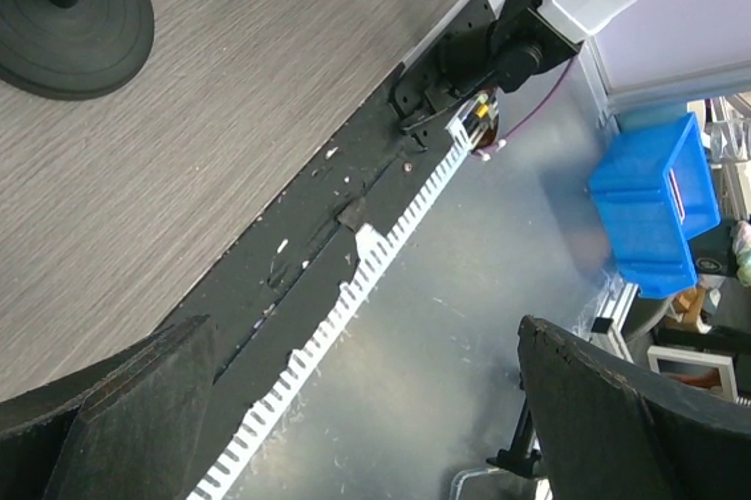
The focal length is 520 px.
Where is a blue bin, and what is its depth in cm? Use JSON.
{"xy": [652, 183], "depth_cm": 69.3}
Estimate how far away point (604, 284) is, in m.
0.81
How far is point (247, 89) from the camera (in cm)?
39.9
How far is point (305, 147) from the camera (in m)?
0.44
